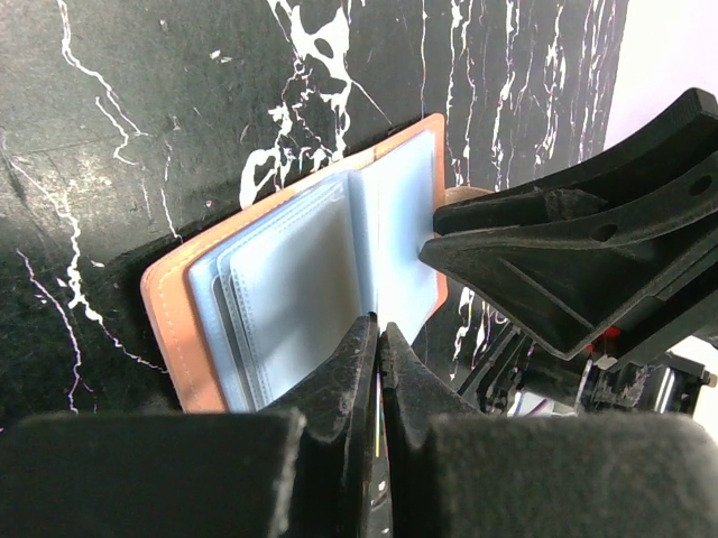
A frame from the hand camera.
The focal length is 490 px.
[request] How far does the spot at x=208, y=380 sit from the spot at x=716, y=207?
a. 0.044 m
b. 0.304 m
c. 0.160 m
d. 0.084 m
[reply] c. 0.160 m
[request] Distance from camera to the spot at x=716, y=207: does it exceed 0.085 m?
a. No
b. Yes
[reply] b. Yes
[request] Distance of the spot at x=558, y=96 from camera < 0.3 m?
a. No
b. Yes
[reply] a. No
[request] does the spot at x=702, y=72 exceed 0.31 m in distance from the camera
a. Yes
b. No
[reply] a. Yes
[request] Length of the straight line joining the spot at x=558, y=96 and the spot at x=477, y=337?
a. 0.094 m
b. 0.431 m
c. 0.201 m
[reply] c. 0.201 m
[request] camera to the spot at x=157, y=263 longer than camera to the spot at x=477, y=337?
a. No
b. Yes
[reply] a. No
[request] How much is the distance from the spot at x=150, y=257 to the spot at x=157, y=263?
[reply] 0.005 m
